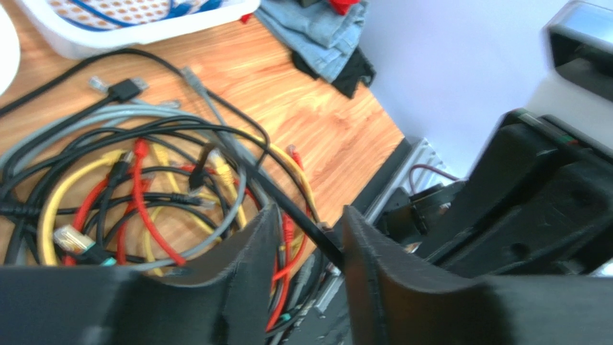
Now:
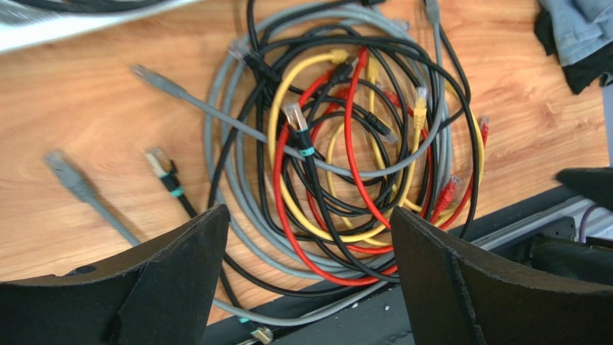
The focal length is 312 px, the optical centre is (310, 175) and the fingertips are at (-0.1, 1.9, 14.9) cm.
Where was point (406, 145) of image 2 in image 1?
[226, 203]
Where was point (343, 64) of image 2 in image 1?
[118, 164]
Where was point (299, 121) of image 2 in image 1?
[80, 242]
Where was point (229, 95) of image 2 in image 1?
out of view
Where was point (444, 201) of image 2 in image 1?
[288, 232]
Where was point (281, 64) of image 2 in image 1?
[39, 191]
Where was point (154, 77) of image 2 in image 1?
out of view
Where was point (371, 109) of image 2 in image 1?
[176, 188]
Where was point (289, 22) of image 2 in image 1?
[36, 147]
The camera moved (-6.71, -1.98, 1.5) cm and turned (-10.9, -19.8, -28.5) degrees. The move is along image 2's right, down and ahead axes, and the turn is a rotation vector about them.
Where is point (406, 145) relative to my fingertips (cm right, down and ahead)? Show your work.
Match in image 1: (226, 203)
Lens distortion: small
Corrected for the turn = (226, 203) rotated by (10.9, 19.8, 28.5) degrees = (343, 129)
Parallax in x = 343 - 406 = -63 px
Pixels from centre = 343 - 310 = 33 px
Depth = (focal length * move right - pixels from centre * move ahead) / parallax = (312 * (-6.71) - 33 * 1.5) / (-63) = (-2093.52 - 49.5) / (-63) = -2143.02 / (-63) = 34.0 cm
Right of the camera = (x - centre x) * depth / focal length = (406 - 310) * 34.0 / 312 = 10.5 cm
Down from the camera = (y - centre y) * depth / focal length = (145 - 175) * 34.0 / 312 = -3.3 cm
From the fingertips = (right, down, depth) - fingertips = (10.5, -3.3, 34.0) - (-0.1, 1.9, 14.9) = (10.6, -5.2, 19.1) cm
Is that point where the fingertips would close? no
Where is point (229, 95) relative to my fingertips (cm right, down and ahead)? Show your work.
Match in image 1: out of view, so can't triangulate
Depth by eye ≈ 27.8 cm
Right of the camera = (x - centre x) * depth / focal length = (229 - 310) * 27.8 / 312 = -7.2 cm
Down from the camera = (y - centre y) * depth / focal length = (95 - 175) * 27.8 / 312 = -7.1 cm
From the fingertips = (right, down, depth) - fingertips = (-7.2, -7.1, 27.8) - (-0.1, 1.9, 14.9) = (-7.1, -9.0, 12.9) cm
Is that point where the fingertips would close? no
